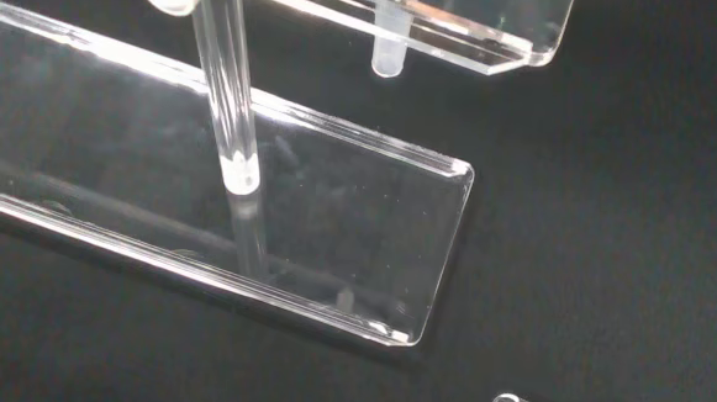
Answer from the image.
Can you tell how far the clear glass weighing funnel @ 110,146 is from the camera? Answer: 0.344 metres
